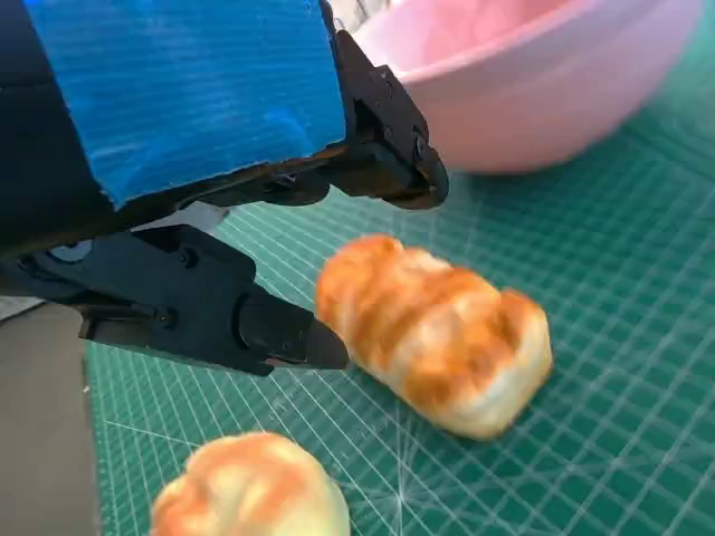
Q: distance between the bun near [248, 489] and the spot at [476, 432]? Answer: 8.3 centimetres
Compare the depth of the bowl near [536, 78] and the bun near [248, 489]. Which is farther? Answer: the bowl
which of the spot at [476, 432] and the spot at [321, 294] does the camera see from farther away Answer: the spot at [321, 294]
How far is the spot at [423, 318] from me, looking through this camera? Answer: 16.7 centimetres
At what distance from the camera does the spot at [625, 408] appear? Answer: 15.0 centimetres
